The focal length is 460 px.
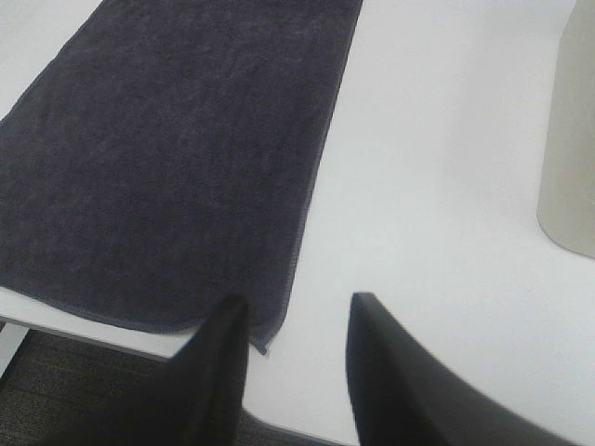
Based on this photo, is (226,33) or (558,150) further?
(226,33)

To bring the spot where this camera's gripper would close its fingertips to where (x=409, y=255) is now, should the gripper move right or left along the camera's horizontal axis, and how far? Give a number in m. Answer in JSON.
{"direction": "right", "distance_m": 0.092}

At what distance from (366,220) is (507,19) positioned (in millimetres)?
339

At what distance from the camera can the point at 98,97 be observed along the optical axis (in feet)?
1.561

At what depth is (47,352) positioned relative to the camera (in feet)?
3.411

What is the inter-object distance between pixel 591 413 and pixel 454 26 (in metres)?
0.420

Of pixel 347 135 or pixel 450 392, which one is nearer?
pixel 450 392

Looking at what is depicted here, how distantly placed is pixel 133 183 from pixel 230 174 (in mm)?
86

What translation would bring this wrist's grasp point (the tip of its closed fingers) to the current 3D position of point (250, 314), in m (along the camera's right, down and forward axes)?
(-0.036, 0.050, 0.230)

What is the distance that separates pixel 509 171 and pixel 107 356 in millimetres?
935

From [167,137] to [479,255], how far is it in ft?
0.985

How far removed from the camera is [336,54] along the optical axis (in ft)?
1.693

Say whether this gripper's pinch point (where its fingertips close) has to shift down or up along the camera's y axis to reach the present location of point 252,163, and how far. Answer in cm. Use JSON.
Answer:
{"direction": "up", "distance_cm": 7.1}

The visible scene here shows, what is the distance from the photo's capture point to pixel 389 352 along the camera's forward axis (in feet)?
0.287

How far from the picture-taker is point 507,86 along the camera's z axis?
0.492m

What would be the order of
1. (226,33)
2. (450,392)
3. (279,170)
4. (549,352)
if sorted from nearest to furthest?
(450,392), (549,352), (279,170), (226,33)

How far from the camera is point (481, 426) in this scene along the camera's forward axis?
6.4 cm

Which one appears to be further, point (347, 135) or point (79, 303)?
point (347, 135)

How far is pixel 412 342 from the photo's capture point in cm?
9.3

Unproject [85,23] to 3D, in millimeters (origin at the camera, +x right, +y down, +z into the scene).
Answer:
(-243, -210, 538)

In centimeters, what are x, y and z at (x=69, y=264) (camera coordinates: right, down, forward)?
(-18.2, 4.6, 37.3)

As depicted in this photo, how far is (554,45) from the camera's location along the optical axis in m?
0.528

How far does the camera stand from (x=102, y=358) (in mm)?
1034

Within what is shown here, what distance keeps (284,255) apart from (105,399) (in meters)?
0.812

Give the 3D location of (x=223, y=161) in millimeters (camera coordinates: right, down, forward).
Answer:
(-69, -43, 433)

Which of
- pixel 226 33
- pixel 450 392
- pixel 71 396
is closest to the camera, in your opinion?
pixel 450 392

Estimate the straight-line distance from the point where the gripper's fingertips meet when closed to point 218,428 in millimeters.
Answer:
42
